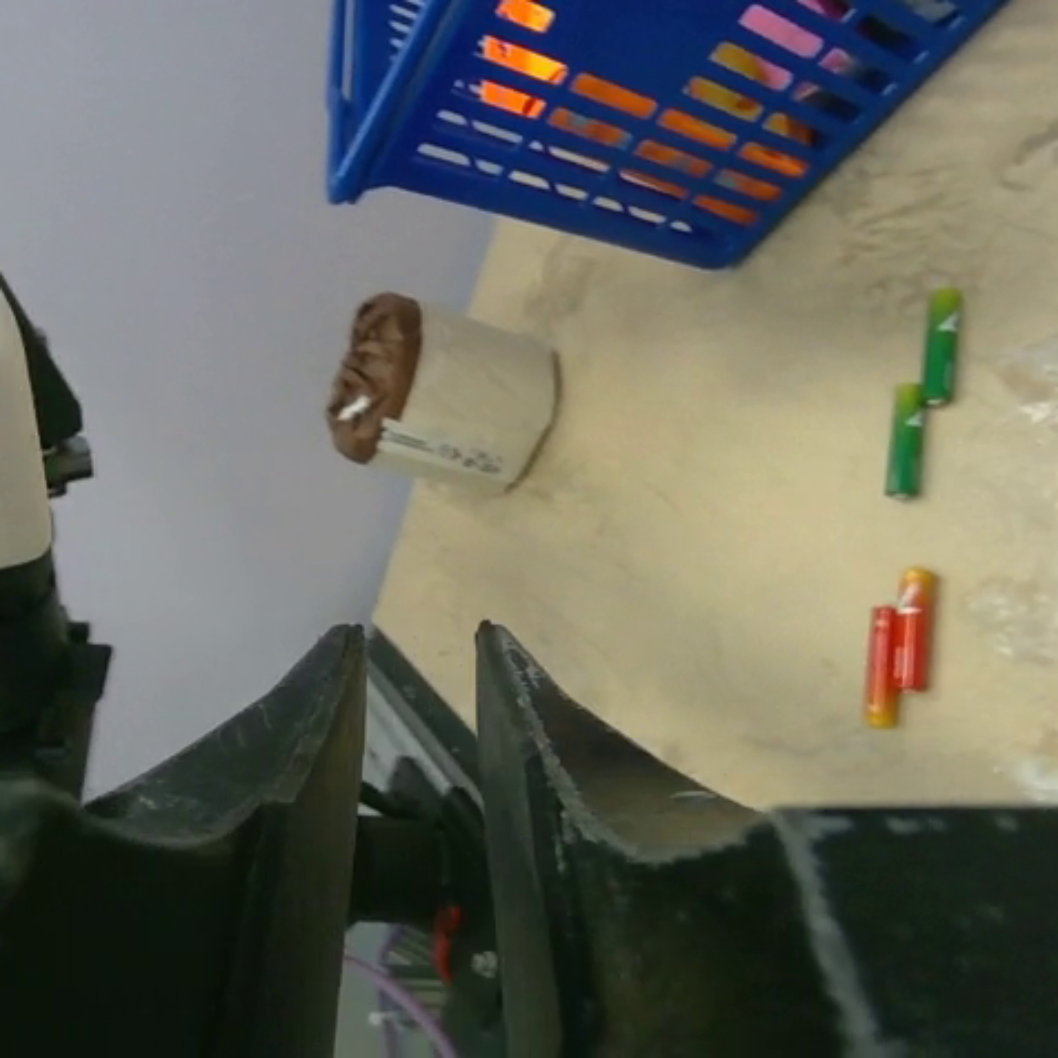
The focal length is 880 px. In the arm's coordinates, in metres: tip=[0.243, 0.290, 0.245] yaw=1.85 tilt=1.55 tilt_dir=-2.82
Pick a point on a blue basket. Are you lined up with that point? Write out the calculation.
Blue basket: pixel (656, 123)
Going straight down, the gripper lands: right of the image
Offset right in the image ≈ -0.007 m
Offset up in the image ≈ 0.278 m
Image right, in the arm's axes = (cos(yaw), sin(yaw)) = (cos(1.85), sin(1.85)) = (-0.276, 0.961)
Image up, in the arm's axes = (-sin(yaw), cos(yaw)) = (-0.961, -0.276)
Move = offset right × image right + offset up × image up = -0.007 × (-0.276, 0.961) + 0.278 × (-0.961, -0.276) = (-0.265, -0.083) m
Target = tip + move = (0.243, 0.290) + (-0.265, -0.083) = (-0.022, 0.207) m
Length of the move = √((-0.265)² + (-0.083)²) = 0.278 m
Lined up (within 0.02 m)? 0.278 ≥ 0.02, so no
